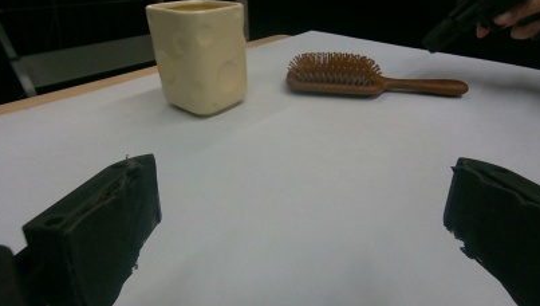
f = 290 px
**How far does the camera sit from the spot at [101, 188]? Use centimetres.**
6.7 cm from the camera.

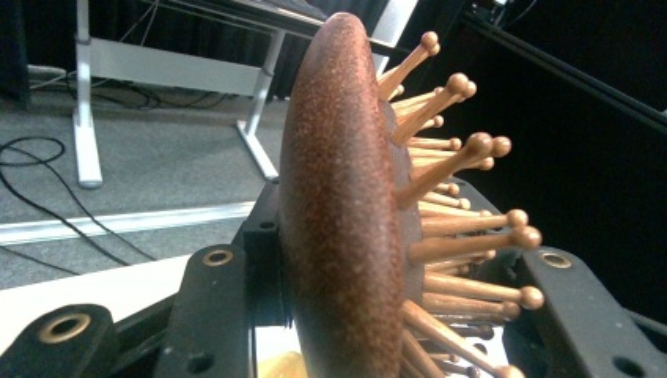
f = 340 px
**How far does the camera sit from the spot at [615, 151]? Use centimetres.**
94.9 cm from the camera.

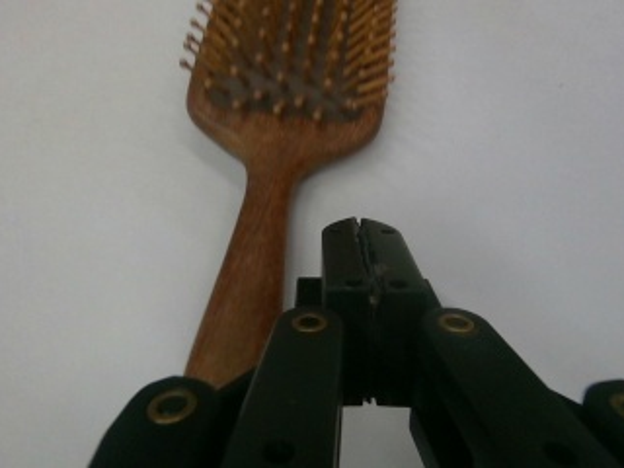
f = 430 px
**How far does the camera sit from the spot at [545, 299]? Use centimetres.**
16.1 cm from the camera.

